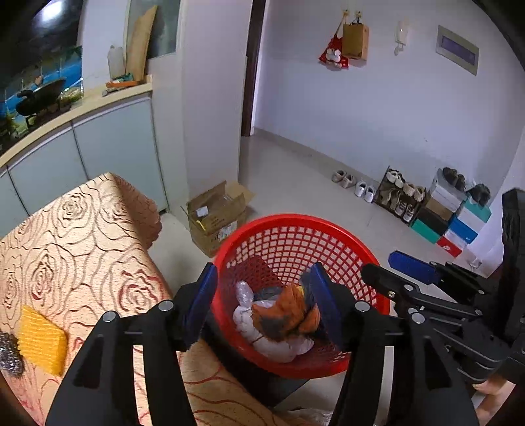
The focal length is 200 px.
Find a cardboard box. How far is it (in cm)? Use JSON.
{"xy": [226, 202], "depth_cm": 93.9}
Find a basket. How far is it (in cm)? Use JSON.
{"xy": [270, 252], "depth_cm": 30.0}
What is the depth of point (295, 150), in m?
2.01
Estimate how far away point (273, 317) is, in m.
0.21
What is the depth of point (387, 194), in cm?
140.2
